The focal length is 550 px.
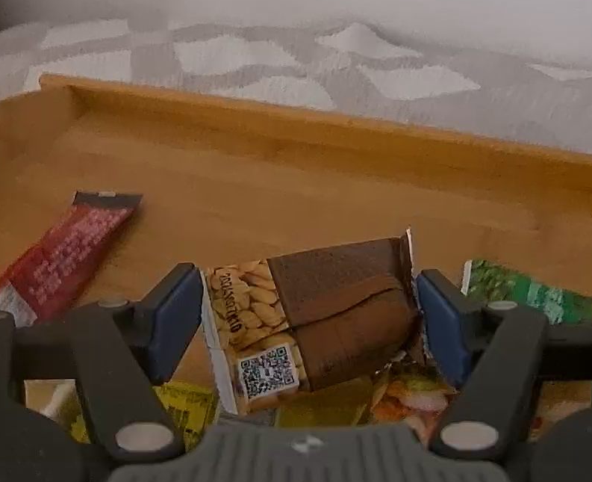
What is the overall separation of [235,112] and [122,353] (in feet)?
0.74

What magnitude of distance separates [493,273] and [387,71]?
9.82 inches

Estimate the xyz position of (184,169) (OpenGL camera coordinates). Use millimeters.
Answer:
(-57, 36, -278)

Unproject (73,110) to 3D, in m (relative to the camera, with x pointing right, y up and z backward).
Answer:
(-0.138, 0.076, -0.317)

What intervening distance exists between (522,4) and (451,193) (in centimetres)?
29.1

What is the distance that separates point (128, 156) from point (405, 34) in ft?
1.05

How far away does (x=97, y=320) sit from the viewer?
3.60 inches

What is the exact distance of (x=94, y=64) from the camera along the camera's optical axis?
412 mm

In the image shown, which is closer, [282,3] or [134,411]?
[134,411]

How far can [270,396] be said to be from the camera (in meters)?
0.13

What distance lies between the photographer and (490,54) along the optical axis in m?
0.46

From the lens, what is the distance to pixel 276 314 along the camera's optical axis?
0.442 ft

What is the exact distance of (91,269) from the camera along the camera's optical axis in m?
0.22

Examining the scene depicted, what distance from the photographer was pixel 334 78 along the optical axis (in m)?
0.39

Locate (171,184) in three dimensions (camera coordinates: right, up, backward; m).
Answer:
(-0.061, 0.027, -0.268)

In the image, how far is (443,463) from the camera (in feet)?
0.18

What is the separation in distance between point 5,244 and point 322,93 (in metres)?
0.23

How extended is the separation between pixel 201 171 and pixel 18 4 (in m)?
0.50

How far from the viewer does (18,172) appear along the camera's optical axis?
0.28 m

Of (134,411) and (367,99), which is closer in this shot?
(134,411)

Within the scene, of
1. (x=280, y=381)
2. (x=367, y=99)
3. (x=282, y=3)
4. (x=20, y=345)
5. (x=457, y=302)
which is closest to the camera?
(x=20, y=345)

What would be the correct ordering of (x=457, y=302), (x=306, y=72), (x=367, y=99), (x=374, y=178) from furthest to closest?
(x=306, y=72)
(x=367, y=99)
(x=374, y=178)
(x=457, y=302)

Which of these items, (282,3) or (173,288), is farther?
(282,3)
